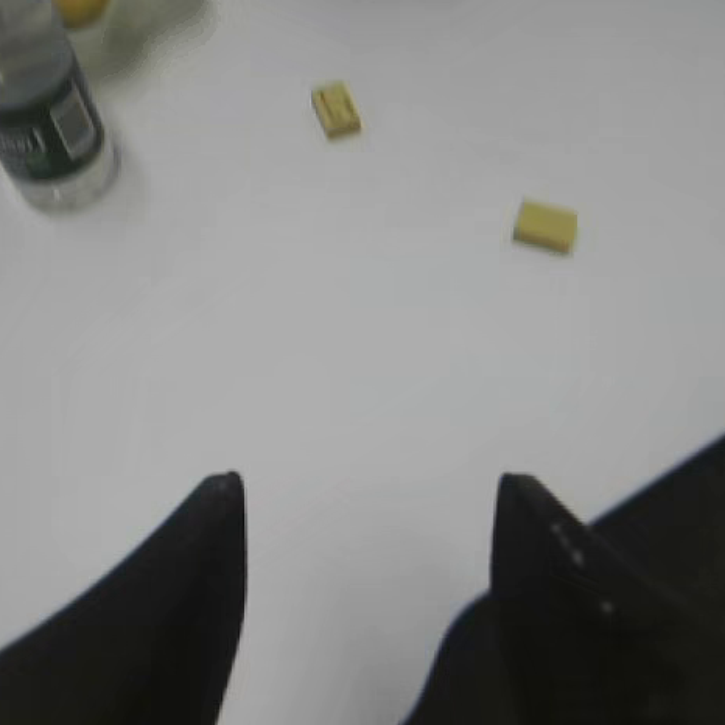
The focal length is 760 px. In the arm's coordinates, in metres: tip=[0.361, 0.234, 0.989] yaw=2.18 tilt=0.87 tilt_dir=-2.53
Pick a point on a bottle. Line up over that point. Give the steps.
Bottle: at (25, 95)
Going straight down, the gripper lands at: (355, 662)
Error right in the picture ≈ -0.160 m
Error up in the picture ≈ 0.241 m
Picture right, in the arm's axes = (cos(yaw), sin(yaw)) = (cos(2.18), sin(2.18)) = (-0.572, 0.820)
Picture up, in the arm's axes = (-sin(yaw), cos(yaw)) = (-0.820, -0.572)
Move = error right · picture right + error up · picture up = -0.160 · (-0.572, 0.820) + 0.241 · (-0.820, -0.572) = (-0.106, -0.269) m
Goal = tip + move = (0.361, 0.234) + (-0.106, -0.269) = (0.255, -0.035) m
Length of the move = √((-0.106)² + (-0.269)²) = 0.289 m
Lined up already (within 0.02 m)? 0.289 ≥ 0.02, so no
